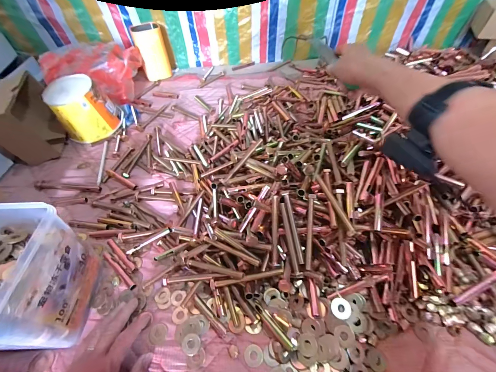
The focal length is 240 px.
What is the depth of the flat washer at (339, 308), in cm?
32.3
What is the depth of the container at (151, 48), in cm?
75.6
